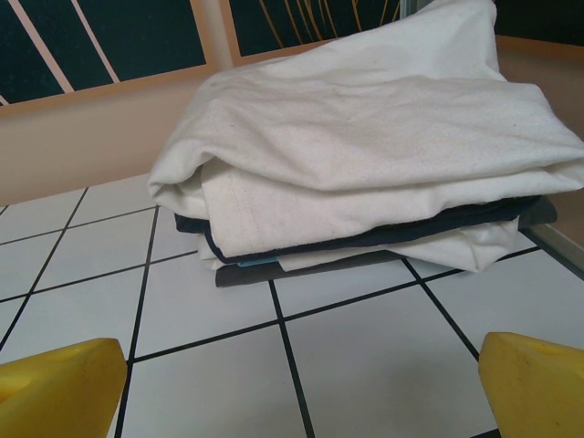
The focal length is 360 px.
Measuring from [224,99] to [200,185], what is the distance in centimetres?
5.5

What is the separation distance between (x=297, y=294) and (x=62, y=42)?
0.38 metres

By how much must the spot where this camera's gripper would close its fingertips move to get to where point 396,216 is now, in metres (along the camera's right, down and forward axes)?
(0.050, -0.037, 0.085)

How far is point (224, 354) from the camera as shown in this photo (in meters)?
0.22

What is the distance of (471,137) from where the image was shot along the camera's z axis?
0.17 m

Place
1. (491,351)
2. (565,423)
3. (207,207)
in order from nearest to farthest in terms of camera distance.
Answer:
(565,423)
(491,351)
(207,207)

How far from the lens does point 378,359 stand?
20.5 cm

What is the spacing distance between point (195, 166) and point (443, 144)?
0.390ft

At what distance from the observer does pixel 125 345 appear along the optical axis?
0.789ft

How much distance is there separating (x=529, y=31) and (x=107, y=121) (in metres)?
0.46

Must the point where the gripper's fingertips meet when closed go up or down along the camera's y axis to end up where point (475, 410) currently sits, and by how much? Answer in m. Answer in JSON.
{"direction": "down", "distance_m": 0.057}

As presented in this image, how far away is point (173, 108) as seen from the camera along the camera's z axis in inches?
17.67

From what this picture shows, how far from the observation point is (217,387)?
206mm

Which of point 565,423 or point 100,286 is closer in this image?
point 565,423

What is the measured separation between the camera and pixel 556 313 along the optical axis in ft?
0.70

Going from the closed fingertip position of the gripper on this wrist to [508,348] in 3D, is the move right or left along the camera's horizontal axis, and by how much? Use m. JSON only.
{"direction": "right", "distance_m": 0.046}

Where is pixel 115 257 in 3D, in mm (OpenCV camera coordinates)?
(-160, 32, 325)

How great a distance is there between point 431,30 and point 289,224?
0.616 feet

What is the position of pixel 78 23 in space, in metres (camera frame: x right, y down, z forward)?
(-0.231, -0.217, 0.388)

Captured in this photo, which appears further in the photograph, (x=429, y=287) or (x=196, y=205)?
(x=429, y=287)

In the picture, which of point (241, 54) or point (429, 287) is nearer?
point (429, 287)

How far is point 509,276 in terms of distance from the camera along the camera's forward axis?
24.0cm

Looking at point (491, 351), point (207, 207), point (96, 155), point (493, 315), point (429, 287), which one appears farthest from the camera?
point (96, 155)

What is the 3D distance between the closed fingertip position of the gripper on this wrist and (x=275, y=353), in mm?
134

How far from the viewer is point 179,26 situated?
40.9 cm

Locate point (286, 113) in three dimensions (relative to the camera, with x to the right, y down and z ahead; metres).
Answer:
(-0.003, -0.064, 0.210)

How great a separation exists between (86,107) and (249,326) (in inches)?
13.99
